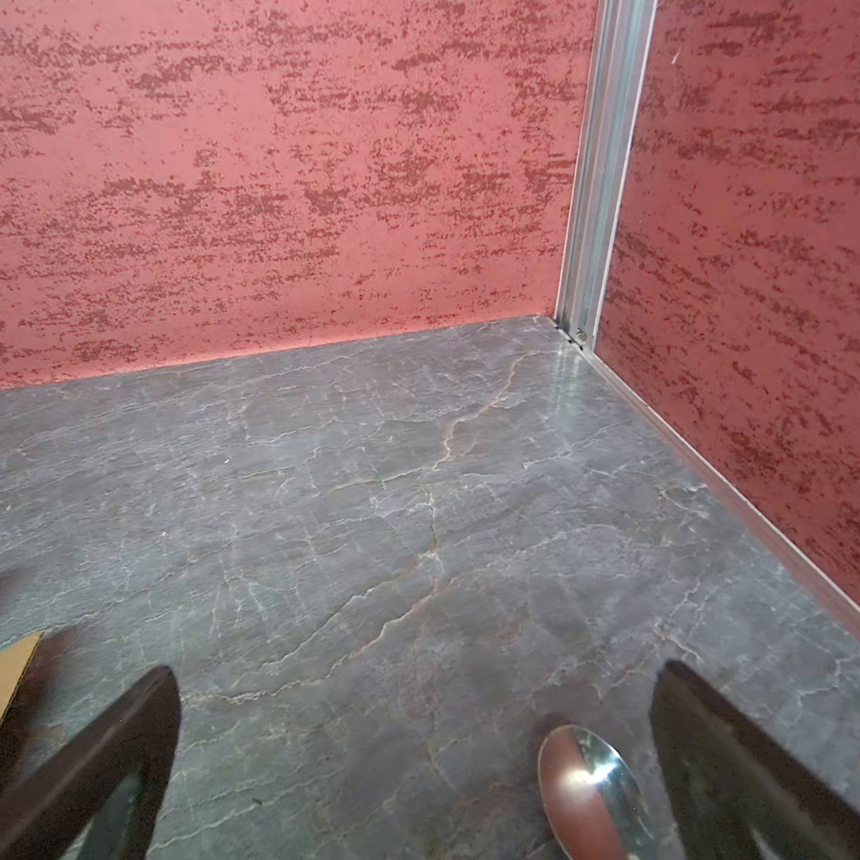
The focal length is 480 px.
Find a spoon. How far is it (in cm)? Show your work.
Location: (591, 790)
Endpoints: (544, 806), (640, 785)
Apparent span = √((640 - 544)² + (806 - 785)²) = 98 px
Real span ≈ 3.6 cm
Depth = focal length × real span / apparent span = 480 × 3.6 / 98 = 17.6 cm
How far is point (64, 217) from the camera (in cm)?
38.1
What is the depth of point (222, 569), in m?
0.260
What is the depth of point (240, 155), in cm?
38.3
